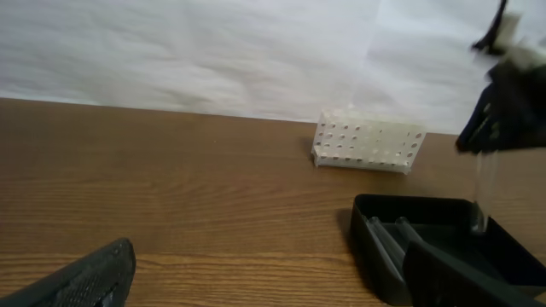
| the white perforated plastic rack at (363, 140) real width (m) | 0.099 |
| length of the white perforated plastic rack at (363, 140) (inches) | 7.5 |
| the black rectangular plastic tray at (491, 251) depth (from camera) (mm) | 342 |
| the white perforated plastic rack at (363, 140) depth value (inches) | 18.9 |
